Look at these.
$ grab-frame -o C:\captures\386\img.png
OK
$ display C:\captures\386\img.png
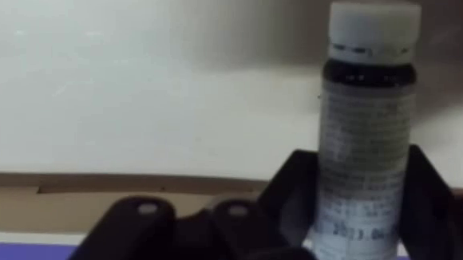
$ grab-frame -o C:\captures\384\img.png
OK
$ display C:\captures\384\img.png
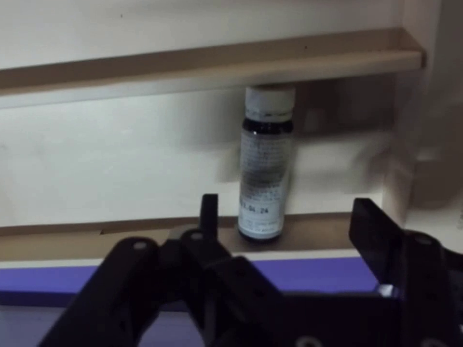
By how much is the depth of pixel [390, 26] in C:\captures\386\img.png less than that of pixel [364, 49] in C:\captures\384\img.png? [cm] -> 2.4 cm
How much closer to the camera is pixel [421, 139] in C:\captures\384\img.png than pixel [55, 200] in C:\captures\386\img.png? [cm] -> 6.2 cm
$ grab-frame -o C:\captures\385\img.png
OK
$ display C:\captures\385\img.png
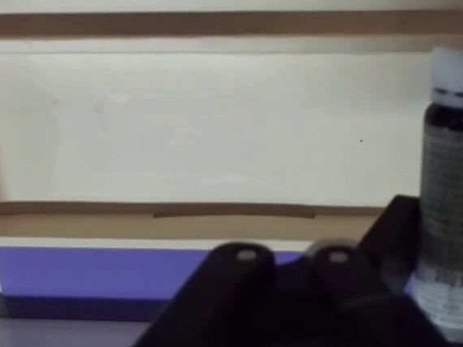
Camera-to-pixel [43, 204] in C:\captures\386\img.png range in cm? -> 21.2 cm
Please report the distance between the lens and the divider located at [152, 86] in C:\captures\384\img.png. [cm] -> 15.2 cm
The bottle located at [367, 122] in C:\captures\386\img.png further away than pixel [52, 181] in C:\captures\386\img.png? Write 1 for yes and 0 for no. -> 0
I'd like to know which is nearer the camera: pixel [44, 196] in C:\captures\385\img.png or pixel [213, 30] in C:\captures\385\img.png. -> Pixel [213, 30] in C:\captures\385\img.png
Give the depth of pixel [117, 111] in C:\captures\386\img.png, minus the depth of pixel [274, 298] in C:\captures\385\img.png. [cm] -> 9.2 cm
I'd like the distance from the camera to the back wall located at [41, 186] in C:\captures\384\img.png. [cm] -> 19.9 cm
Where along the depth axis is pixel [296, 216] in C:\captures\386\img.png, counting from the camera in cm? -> 12.4 cm
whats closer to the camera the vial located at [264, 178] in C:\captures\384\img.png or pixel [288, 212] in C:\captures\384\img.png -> The vial located at [264, 178] in C:\captures\384\img.png
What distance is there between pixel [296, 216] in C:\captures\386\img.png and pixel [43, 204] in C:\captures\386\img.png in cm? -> 12.0 cm
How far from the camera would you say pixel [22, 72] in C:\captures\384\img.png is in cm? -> 16.9 cm
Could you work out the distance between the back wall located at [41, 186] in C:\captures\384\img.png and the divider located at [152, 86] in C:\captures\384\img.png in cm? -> 9.9 cm
